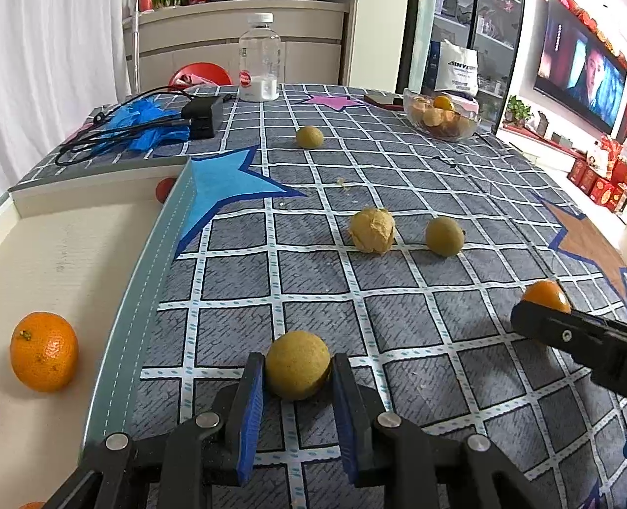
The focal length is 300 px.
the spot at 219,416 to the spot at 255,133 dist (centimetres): 32.6
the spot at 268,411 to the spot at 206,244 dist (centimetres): 11.3
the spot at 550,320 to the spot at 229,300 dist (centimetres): 16.6
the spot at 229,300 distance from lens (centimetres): 15.1
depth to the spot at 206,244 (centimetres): 18.3
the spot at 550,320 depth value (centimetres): 11.3
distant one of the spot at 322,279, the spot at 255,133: spot at 255,133
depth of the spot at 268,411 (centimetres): 10.9
